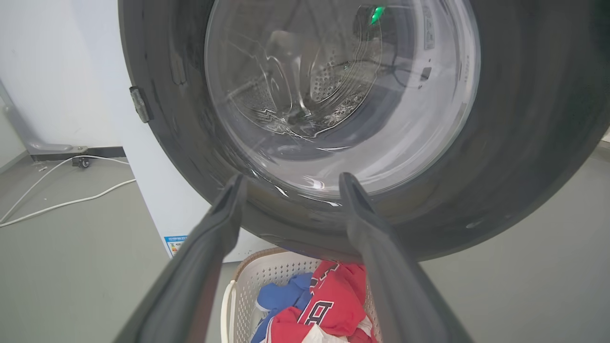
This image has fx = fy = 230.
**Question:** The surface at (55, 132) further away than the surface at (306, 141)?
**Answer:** Yes.

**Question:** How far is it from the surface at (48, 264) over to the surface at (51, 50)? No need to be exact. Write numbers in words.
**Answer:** Six hundred eighty-five millimetres.

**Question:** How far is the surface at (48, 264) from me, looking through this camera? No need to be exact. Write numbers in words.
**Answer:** Five hundred seventy-seven millimetres.

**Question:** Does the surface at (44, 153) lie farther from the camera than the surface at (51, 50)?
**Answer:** Yes.

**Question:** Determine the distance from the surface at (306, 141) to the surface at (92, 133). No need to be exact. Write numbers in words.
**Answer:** Nine hundred eighty-five millimetres.

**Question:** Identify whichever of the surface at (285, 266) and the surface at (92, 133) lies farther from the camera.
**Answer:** The surface at (92, 133).

